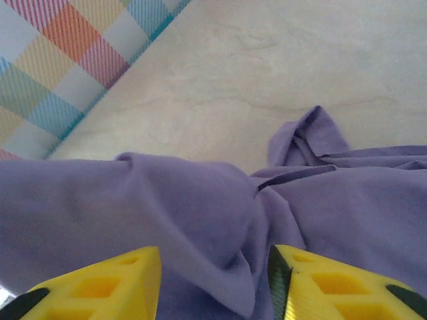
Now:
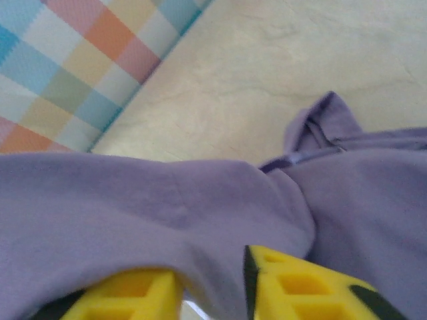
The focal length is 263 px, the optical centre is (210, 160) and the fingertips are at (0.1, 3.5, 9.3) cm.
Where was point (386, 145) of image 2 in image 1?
[378, 163]
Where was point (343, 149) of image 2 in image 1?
[335, 165]
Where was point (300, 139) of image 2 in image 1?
[287, 154]
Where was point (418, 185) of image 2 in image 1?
[426, 209]
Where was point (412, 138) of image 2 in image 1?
[404, 157]
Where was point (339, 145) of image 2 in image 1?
[330, 161]
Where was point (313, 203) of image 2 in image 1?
[309, 223]
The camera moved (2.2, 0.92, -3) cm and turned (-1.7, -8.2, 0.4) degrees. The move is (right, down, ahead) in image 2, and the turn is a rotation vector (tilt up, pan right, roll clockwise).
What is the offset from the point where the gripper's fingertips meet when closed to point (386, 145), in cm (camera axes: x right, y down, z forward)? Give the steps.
Same point in image 1: (378, 163)
Lens distortion: small
Without the rotation = (378, 163) rotated by (1.7, 8.2, -0.4) degrees = (437, 154)
Disparity in x = 437 - 386 = 51 px
Pixels from centre = 437 - 210 = 227 px
Depth = (focal length * move right - pixels from centre * move ahead) / disparity = (263 * 2.2 - 227 * (-3)) / 51 = (578.6 - (-681)) / 51 = 1259.6 / 51 = 24.7 cm
Right of the camera: about 16.8 cm
Down from the camera: about -1.5 cm
From the fingertips = (right, down, depth) - fingertips = (16.8, -1.5, 24.7) - (0.1, 3.5, 9.3) = (16.7, -5.0, 15.4) cm
Between the fingers? no
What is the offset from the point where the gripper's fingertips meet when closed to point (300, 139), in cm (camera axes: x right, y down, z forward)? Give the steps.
Same point in image 1: (287, 154)
Lens distortion: small
Without the rotation = (287, 154) rotated by (1.7, 8.2, -0.4) degrees = (330, 145)
Disparity in x = 330 - 300 = 30 px
Pixels from centre = 330 - 210 = 120 px
Depth = (focal length * move right - pixels from centre * move ahead) / disparity = (263 * 2.2 - 120 * (-3)) / 30 = (578.6 - (-360)) / 30 = 938.6 / 30 = 31.3 cm
Right of the camera = (x - centre x) * depth / focal length = (300 - 210) * 31.3 / 263 = 10.7 cm
Down from the camera = (y - centre y) * depth / focal length = (139 - 160) * 31.3 / 263 = -2.5 cm
From the fingertips = (right, down, depth) - fingertips = (10.7, -2.5, 31.3) - (0.1, 3.5, 9.3) = (10.6, -6.0, 22.0) cm
Between the fingers? no
